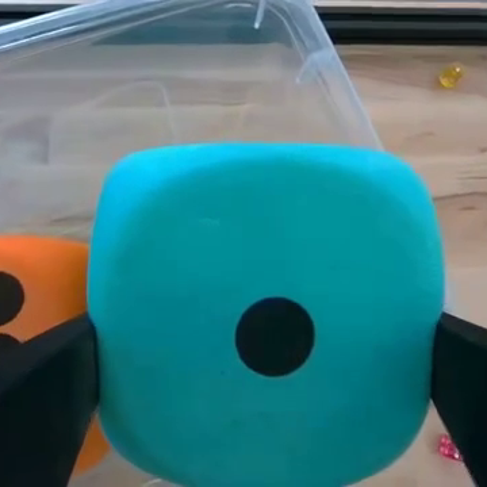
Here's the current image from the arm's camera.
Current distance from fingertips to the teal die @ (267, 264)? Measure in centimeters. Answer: 2.3 cm.
